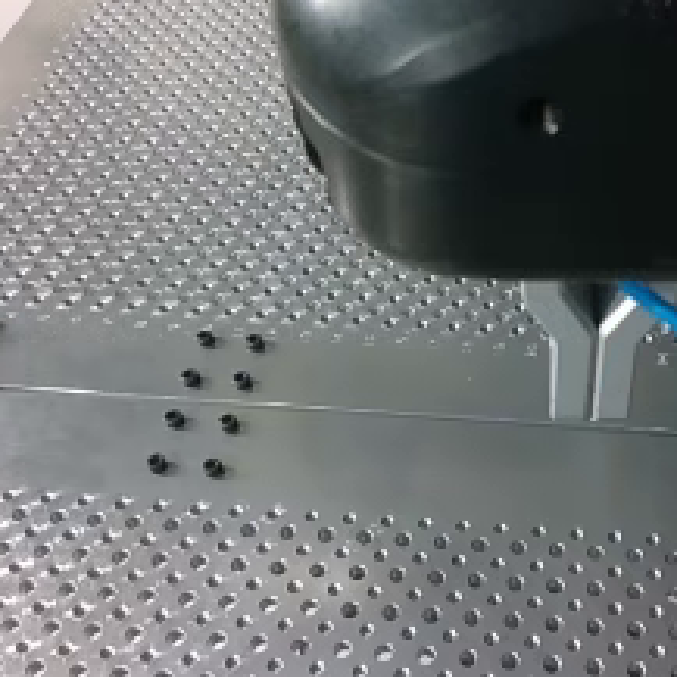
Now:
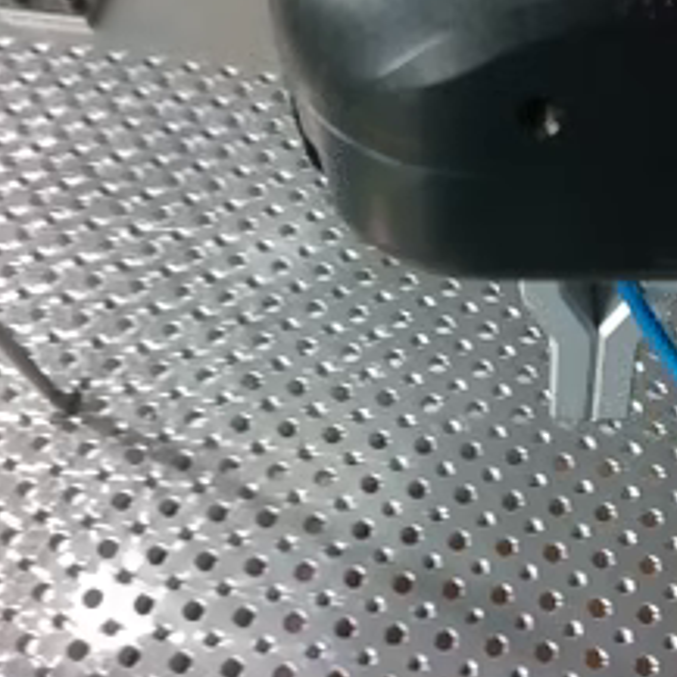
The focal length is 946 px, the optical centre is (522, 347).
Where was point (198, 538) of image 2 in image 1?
out of view
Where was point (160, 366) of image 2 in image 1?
out of view
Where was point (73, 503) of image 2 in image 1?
out of view
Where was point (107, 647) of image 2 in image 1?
out of view
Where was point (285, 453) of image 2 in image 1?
out of view
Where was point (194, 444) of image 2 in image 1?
out of view
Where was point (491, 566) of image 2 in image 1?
out of view
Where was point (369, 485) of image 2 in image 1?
out of view
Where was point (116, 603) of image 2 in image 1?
out of view
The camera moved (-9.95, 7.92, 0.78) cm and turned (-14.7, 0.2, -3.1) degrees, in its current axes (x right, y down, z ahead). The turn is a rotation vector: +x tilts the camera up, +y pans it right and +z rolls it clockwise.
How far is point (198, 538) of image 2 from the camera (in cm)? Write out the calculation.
Same point in image 1: out of view, so can't triangulate
Depth by eye ≈ 39.0 cm
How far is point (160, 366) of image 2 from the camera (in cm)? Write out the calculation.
Same point in image 1: out of view, so can't triangulate
Depth by eye ≈ 42.3 cm
